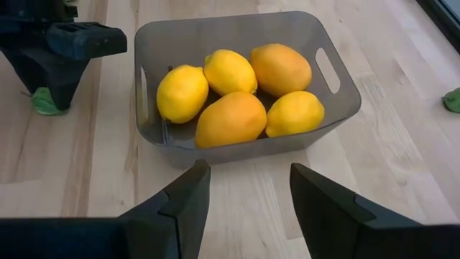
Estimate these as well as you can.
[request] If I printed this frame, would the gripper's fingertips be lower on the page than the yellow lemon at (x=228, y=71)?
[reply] yes
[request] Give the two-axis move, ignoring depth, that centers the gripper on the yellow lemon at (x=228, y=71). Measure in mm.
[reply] 14 mm left, 27 mm up
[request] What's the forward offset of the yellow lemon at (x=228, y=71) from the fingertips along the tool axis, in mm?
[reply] 161 mm
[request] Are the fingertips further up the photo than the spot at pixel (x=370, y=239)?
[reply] yes
